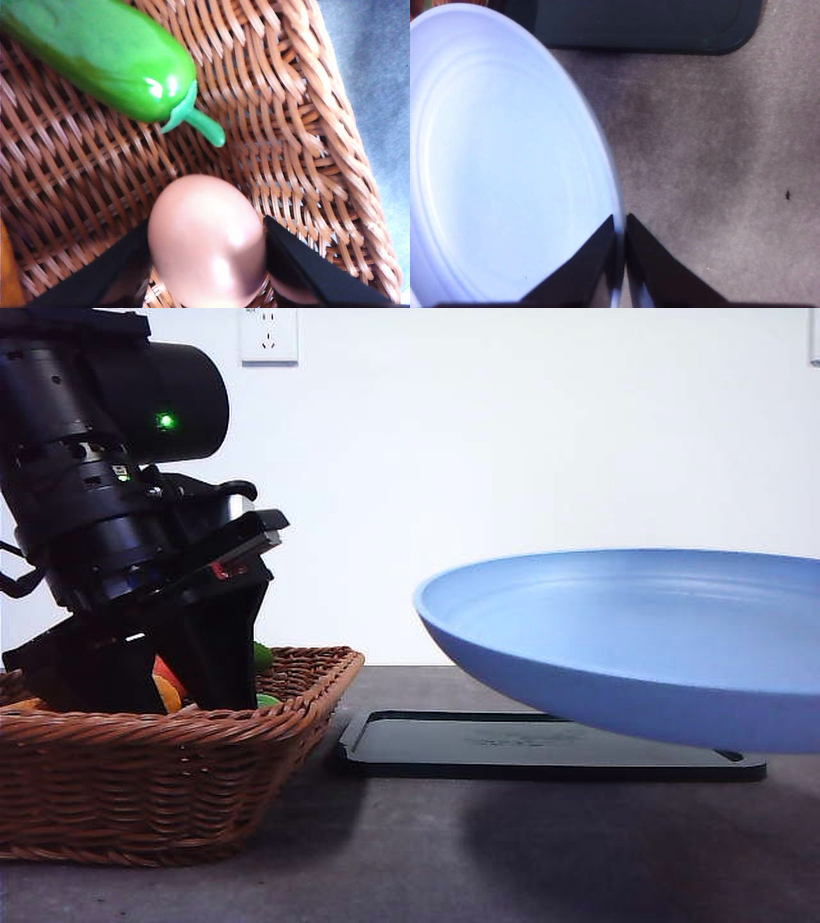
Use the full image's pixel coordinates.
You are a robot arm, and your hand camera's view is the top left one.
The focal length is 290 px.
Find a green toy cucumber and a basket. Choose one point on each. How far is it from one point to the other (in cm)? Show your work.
Green toy cucumber: pixel (97, 55), depth ≈ 8.4 cm
Basket: pixel (302, 122), depth ≈ 10.1 cm
Offset across the image ≈ 6.7 cm
Depth offset = 10.1 - 8.4 = 1.7 cm
Straight-line distance = sqrt(offset across the image^2 + depth offset^2) = sqrt(6.7^2 + 1.7^2) = 6.9 cm
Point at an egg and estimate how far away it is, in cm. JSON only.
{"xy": [207, 241], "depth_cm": 9.1}
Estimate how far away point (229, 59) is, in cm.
10.5
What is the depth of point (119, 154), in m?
0.123
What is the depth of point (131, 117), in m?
0.099
